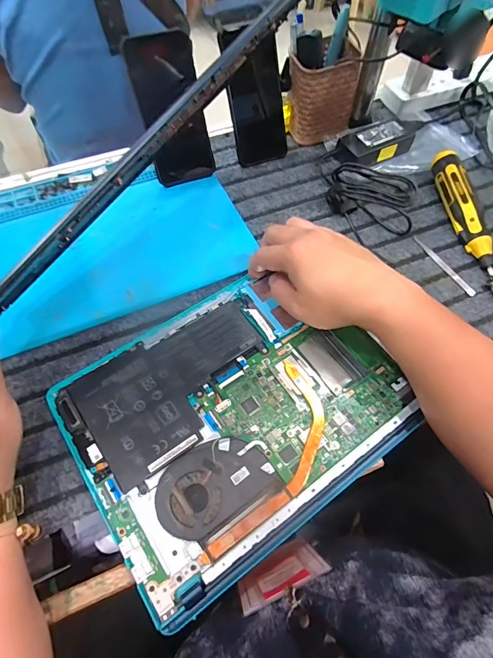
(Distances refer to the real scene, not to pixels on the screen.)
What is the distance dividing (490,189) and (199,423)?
51.7 cm

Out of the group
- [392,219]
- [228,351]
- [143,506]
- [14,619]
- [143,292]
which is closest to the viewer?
[14,619]

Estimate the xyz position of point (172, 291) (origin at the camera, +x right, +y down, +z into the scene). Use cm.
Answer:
(-8.8, -4.5, 45.5)

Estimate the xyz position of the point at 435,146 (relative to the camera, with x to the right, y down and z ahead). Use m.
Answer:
(0.283, -0.274, 0.569)

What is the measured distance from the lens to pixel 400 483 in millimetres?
530

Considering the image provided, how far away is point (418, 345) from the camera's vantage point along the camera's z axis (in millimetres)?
317

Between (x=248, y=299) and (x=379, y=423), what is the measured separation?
7.35 inches

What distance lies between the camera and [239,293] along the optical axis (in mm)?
428

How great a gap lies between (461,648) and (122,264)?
461 millimetres

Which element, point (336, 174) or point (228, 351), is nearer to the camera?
point (228, 351)

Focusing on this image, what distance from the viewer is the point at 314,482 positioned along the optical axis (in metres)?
0.34

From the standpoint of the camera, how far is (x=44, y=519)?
0.33 m

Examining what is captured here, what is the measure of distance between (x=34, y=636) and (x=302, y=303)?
13.04 inches

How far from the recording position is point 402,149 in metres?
0.56

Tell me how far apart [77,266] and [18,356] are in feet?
0.40

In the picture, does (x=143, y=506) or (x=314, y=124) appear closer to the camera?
(x=143, y=506)

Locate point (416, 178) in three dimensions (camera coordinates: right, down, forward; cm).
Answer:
(24.6, -21.7, 54.7)

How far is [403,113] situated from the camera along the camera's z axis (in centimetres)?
61.1

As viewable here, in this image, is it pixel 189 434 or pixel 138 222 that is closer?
pixel 189 434

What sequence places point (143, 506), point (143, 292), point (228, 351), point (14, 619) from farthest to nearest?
point (143, 292), point (228, 351), point (143, 506), point (14, 619)

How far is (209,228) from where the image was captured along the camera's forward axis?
494 mm

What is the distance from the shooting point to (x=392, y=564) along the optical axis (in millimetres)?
380

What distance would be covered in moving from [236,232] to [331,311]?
202 millimetres
